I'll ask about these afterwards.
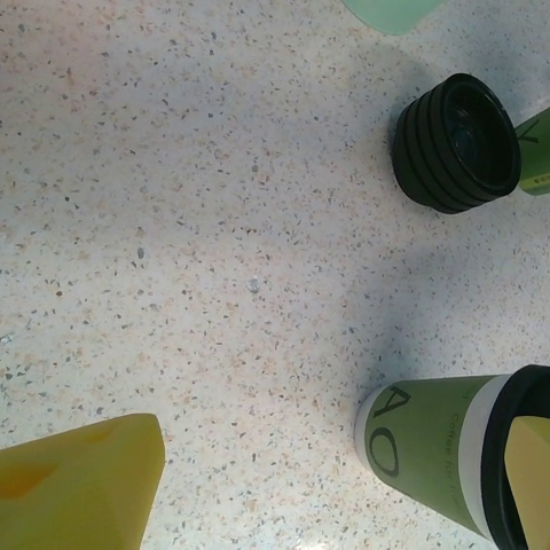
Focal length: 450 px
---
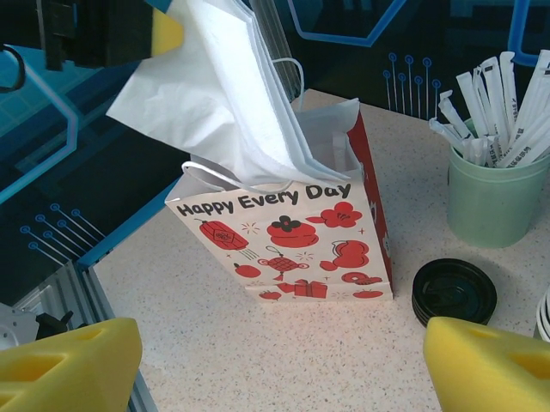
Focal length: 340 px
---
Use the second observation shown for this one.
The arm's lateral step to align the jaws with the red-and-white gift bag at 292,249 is 0.016 m right.
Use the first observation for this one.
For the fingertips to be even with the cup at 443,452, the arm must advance 0.080 m.
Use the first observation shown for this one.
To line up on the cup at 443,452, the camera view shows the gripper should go down.
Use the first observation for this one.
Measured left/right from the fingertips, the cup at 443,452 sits 0.051 m right.
